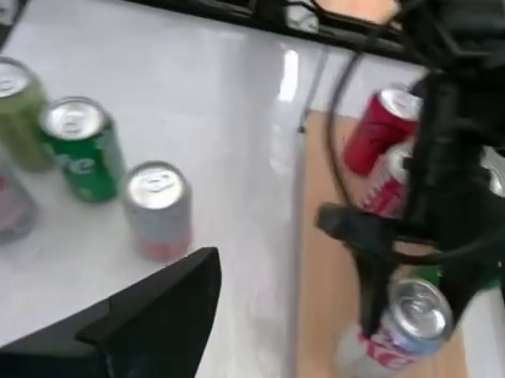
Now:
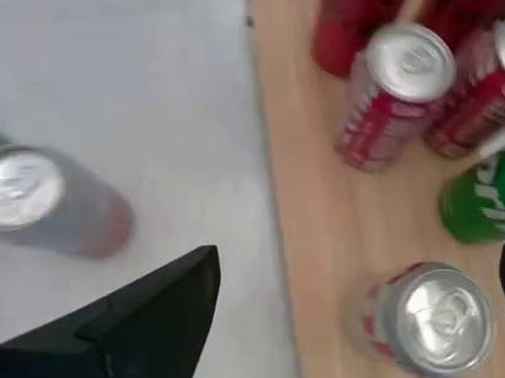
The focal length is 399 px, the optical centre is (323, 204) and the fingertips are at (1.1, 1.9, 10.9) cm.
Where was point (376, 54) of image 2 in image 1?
[393, 157]
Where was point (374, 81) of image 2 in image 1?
[388, 171]
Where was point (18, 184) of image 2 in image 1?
[158, 183]
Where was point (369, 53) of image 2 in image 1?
[387, 155]
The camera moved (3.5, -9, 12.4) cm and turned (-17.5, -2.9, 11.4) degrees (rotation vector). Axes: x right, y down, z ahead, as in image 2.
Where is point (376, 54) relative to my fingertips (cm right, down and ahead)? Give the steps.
In image 1: (393, 157)
Lens distortion: small
Corrected for the turn = (393, 157) rotated by (17.5, 2.9, -11.4) degrees = (397, 7)
Parallax in y = 7 - 54 = -47 px
Pixels from centre = 7 - 204 = -197 px
Depth = (focal length * move down - pixels from centre * move ahead) / parallax = (399 * (-9) - (-197) * 12.4) / (-47) = (-3591 - (-2442.8)) / (-47) = -1148.2 / (-47) = 24.4 cm
Right of the camera = (x - centre x) * depth / focal length = (376 - 323) * 24.4 / 399 = 3.2 cm
Down from the camera = (y - centre y) * depth / focal length = (54 - 204) * 24.4 / 399 = -9.2 cm
From the fingertips = (right, down, depth) - fingertips = (3.2, -9.2, 24.4) - (1.1, 1.9, 10.9) = (2.1, -11.1, 13.5) cm
If I closed now, would that point be between the fingertips? no
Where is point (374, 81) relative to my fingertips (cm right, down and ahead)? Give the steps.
In image 1: (388, 171)
Lens distortion: small
Corrected for the turn = (388, 171) rotated by (17.5, 2.9, -11.4) degrees = (394, 25)
Parallax in y = 25 - 81 = -56 px
Pixels from centre = 25 - 204 = -179 px
Depth = (focal length * move down - pixels from centre * move ahead) / parallax = (399 * (-9) - (-179) * 12.4) / (-56) = (-3591 - (-2219.6)) / (-56) = -1371.4 / (-56) = 24.5 cm
Right of the camera = (x - centre x) * depth / focal length = (374 - 323) * 24.5 / 399 = 3.1 cm
Down from the camera = (y - centre y) * depth / focal length = (81 - 204) * 24.5 / 399 = -7.6 cm
From the fingertips = (right, down, depth) - fingertips = (3.1, -7.6, 24.5) - (1.1, 1.9, 10.9) = (2.0, -9.5, 13.6) cm
If I closed now, would that point be between the fingertips? no
